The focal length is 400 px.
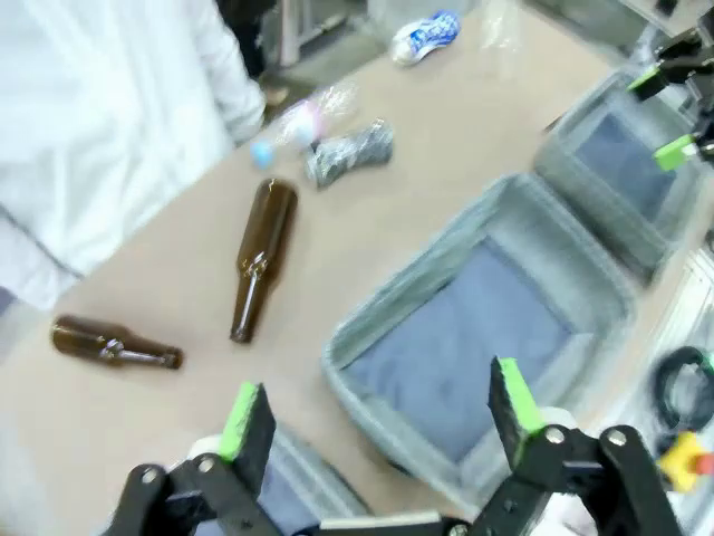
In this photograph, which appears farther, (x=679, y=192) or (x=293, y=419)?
(x=679, y=192)

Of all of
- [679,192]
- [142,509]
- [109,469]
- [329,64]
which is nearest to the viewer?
[142,509]

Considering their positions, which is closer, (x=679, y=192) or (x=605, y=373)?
(x=605, y=373)

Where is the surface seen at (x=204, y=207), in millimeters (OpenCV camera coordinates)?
(-205, -90, 513)

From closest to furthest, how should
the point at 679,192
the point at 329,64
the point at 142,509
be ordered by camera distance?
the point at 142,509, the point at 679,192, the point at 329,64

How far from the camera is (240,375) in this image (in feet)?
1.426

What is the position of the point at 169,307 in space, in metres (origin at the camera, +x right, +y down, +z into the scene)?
(-0.233, 0.041, 0.463)

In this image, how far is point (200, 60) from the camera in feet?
1.684

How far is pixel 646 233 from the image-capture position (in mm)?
408

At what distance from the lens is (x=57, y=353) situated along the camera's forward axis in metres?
0.438

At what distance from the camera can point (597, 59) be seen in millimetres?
630

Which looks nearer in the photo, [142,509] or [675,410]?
[142,509]

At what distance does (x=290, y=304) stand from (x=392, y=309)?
0.134 metres

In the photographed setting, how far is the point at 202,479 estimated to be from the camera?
0.088 m

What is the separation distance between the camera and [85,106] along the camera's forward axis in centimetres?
35.5

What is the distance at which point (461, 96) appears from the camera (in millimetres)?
578

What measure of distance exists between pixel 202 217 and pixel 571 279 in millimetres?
469

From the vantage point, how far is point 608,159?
52.6 cm

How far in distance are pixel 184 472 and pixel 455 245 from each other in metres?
0.335

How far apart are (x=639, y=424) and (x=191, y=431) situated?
2.175 feet

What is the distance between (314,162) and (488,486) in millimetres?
411

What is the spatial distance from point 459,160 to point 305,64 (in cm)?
164.1

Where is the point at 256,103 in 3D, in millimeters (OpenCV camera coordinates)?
(-192, -324, 707)
